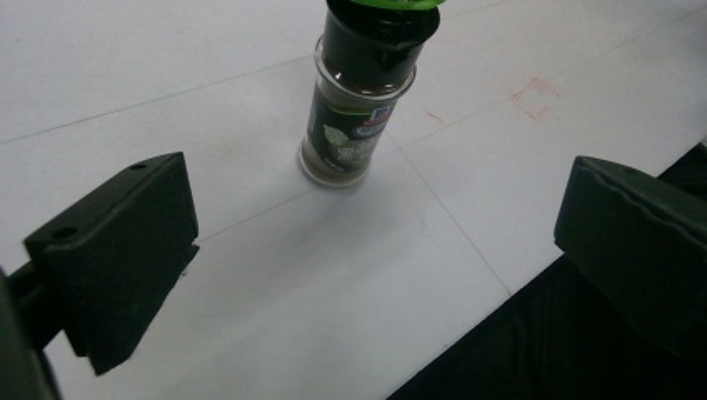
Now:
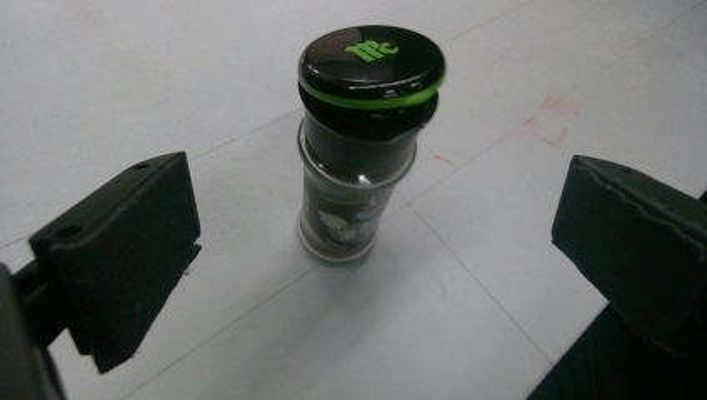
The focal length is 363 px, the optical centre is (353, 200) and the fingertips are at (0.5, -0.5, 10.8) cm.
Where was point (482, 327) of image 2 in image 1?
[453, 257]
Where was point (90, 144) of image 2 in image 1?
[110, 59]
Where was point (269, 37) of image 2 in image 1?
out of view
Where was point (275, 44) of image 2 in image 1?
out of view
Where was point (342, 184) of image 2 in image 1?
[349, 93]
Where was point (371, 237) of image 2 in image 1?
[364, 165]
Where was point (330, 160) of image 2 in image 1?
[342, 67]
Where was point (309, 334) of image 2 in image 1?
[300, 243]
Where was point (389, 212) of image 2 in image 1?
[381, 152]
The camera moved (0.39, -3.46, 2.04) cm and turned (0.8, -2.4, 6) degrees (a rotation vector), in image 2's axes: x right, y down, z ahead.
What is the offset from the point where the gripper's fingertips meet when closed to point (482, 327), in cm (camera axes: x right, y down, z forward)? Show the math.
Same point in image 1: (453, 257)
Lens distortion: small
With the camera's turn undone = (453, 257) rotated by (-0.8, 2.4, -6) degrees = (476, 251)
Parallax in y = 251 - 327 = -76 px
Pixels from centre = 251 - 200 = 51 px
Depth = (focal length * move down - pixels from centre * move ahead) / parallax = (363 * (-3.46) - 51 * 2.04) / (-76) = (-1255.98 - 104.04) / (-76) = -1360.02 / (-76) = 17.9 cm
Right of the camera = (x - centre x) * depth / focal length = (482 - 353) * 17.9 / 363 = 6.4 cm
Down from the camera = (y - centre y) * depth / focal length = (327 - 200) * 17.9 / 363 = 6.3 cm
Offset = (right, down, depth) - fingertips = (6.4, 6.3, 17.9) - (0.5, -0.5, 10.8) = (5.9, 6.8, 7.1) cm
If I closed now, would that point be between the fingertips? no
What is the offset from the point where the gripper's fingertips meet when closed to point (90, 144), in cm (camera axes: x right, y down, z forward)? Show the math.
Same point in image 1: (110, 59)
Lens distortion: small
With the camera's turn undone = (110, 59) rotated by (-0.8, 2.4, -6) degrees = (120, 93)
Parallax in y = 93 - 144 = -51 px
Pixels from centre = 93 - 200 = -107 px
Depth = (focal length * move down - pixels from centre * move ahead) / parallax = (363 * (-3.46) - (-107) * 2.04) / (-51) = (-1255.98 - (-218.28)) / (-51) = -1037.7 / (-51) = 20.3 cm
Right of the camera = (x - centre x) * depth / focal length = (90 - 353) * 20.3 / 363 = -14.7 cm
Down from the camera = (y - centre y) * depth / focal length = (144 - 200) * 20.3 / 363 = -3.1 cm
Offset = (right, down, depth) - fingertips = (-14.7, -3.1, 20.3) - (0.5, -0.5, 10.8) = (-15.2, -2.6, 9.5) cm
If I closed now, would that point be between the fingertips? no
